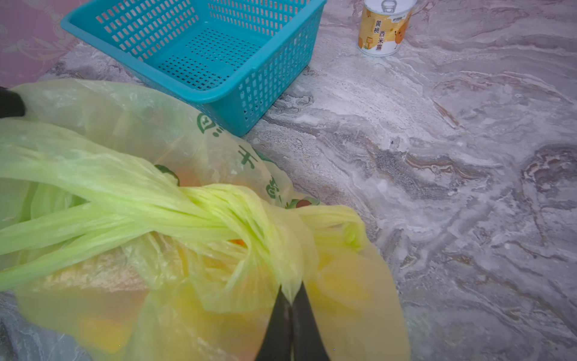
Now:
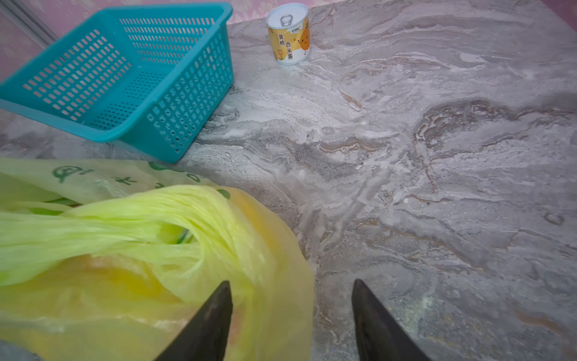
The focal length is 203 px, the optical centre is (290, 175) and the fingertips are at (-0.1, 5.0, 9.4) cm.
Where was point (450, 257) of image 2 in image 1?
[558, 326]
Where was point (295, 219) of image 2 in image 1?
[373, 233]
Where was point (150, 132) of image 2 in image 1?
[234, 101]
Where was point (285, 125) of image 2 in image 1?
[365, 124]
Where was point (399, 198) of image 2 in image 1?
[498, 241]
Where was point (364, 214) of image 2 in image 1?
[455, 249]
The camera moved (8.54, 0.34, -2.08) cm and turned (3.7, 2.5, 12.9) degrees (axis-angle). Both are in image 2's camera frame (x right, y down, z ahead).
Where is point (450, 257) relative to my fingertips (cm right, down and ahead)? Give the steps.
Match in image 1: (558, 326)
Lens distortion: small
Corrected for the turn = (558, 326) rotated by (-3.7, -2.5, -12.9) degrees = (572, 275)
Shift in x = 572 - 450 = 122 px
Pixels from centre = 572 - 290 = 282 px
Depth = (focal length · move right - pixels from centre · move ahead) / shift = (203 · 8.54 - 282 · (-2.08)) / 122 = (1733.62 - (-586.56)) / 122 = 2320.18 / 122 = 19.0 cm
Right of the camera ≈ 15.0 cm
Down from the camera ≈ 7.2 cm
Offset = (right, down, depth) - fingertips = (15.0, 7.2, 19.0) - (-0.1, 5.0, 9.4) = (15.1, 2.2, 9.6) cm
Is that point where the fingertips would close? no
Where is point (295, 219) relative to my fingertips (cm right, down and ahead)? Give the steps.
Match in image 1: (373, 233)
Lens distortion: small
Corrected for the turn = (373, 233) rotated by (-3.7, -2.5, -12.9) degrees = (376, 227)
Shift in x = 376 - 295 = 81 px
Pixels from centre = 376 - 290 = 86 px
Depth = (focal length · move right - pixels from centre · move ahead) / shift = (203 · 8.54 - 86 · (-2.08)) / 81 = (1733.62 - (-178.88)) / 81 = 1912.5 / 81 = 23.6 cm
Right of the camera ≈ 0.6 cm
Down from the camera ≈ 4.8 cm
Offset = (right, down, depth) - fingertips = (0.6, 4.8, 23.6) - (-0.1, 5.0, 9.4) = (0.7, -0.2, 14.2) cm
Is that point where the fingertips would close? no
